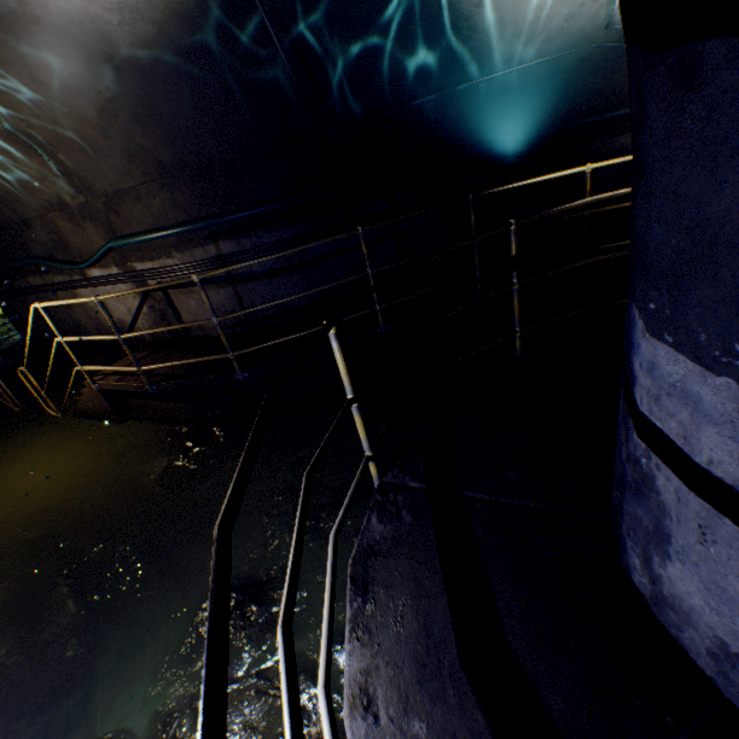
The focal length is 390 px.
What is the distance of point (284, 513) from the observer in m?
3.78

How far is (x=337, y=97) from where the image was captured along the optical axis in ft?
15.5

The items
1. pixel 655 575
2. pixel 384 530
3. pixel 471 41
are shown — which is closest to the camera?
pixel 655 575

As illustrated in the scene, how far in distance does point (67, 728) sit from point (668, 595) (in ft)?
12.2

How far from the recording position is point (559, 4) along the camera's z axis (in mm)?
4464

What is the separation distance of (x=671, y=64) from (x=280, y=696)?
332 centimetres

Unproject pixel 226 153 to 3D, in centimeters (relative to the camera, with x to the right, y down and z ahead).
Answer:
(-176, -264, 469)

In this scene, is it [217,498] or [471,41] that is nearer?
[217,498]

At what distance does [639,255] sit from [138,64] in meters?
4.87

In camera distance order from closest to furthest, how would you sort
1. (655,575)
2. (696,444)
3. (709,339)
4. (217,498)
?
1. (709,339)
2. (696,444)
3. (655,575)
4. (217,498)

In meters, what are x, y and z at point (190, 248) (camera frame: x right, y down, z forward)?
(-2.52, -1.70, 5.39)

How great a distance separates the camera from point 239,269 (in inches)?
217

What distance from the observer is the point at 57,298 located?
7366mm

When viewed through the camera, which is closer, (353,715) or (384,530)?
(353,715)

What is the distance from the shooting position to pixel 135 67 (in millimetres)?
3827

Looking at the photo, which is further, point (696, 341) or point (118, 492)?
point (118, 492)

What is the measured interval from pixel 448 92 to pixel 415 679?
5927mm

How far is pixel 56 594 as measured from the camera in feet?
11.8

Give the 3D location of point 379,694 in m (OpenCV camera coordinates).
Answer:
(0.04, 1.39, 1.67)

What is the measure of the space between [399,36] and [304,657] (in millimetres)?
6133

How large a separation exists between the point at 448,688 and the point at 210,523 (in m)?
3.18

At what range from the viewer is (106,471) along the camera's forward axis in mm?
5346

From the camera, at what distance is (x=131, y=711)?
9.00 ft
